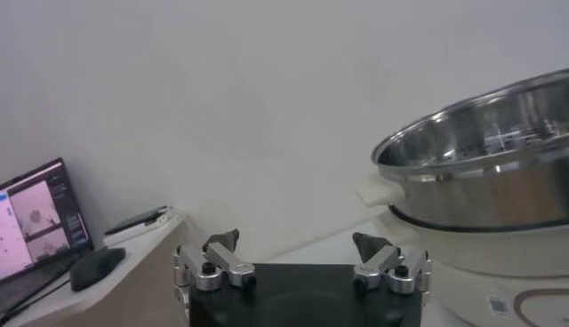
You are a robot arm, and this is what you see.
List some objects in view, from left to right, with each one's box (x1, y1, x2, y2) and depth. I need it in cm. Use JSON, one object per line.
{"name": "laptop", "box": [0, 158, 92, 315], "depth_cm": 75.4}
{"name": "black computer mouse", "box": [70, 247, 125, 291], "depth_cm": 47.9}
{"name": "stainless steel steamer pot", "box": [372, 69, 569, 232], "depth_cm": 24.8}
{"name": "white electric cooker base", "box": [432, 262, 569, 327], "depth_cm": 31.8}

